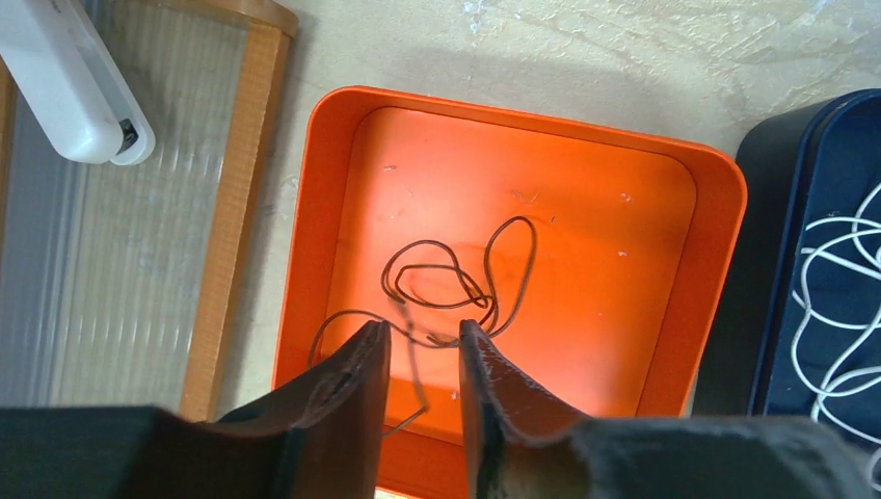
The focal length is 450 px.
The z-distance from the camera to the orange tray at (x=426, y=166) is 244 mm.
